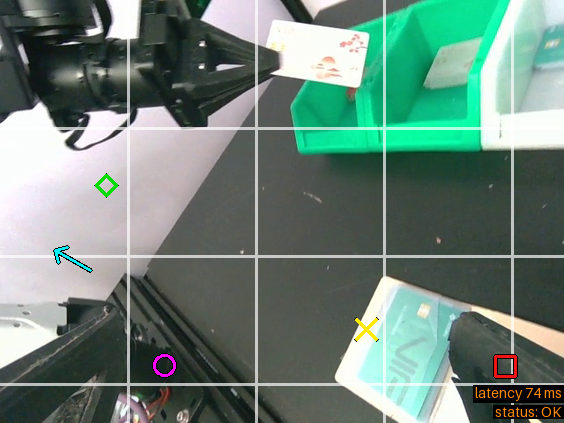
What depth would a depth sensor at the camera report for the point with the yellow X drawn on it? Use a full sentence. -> The point with the yellow X drawn on it lies at roughly 31.1 cm from the camera.
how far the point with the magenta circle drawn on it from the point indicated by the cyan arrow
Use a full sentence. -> Between the point with the magenta circle drawn on it and the point indicated by the cyan arrow, the distance is 36.1 cm.
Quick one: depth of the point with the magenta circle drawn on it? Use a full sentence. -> From where the picture was taken, the point with the magenta circle drawn on it is about 43.1 cm away.
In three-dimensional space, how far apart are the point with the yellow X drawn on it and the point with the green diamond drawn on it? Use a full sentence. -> distance from the point with the yellow X drawn on it to the point with the green diamond drawn on it is roughly 56.7 cm
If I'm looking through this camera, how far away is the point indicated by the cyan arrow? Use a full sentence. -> The image puts the point indicated by the cyan arrow at a depth of 63.5 cm.
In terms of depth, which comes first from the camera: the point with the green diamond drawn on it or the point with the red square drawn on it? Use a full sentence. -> Between the point with the red square drawn on it and the point with the green diamond drawn on it, the nearer to the camera turns out to be the point with the red square drawn on it.
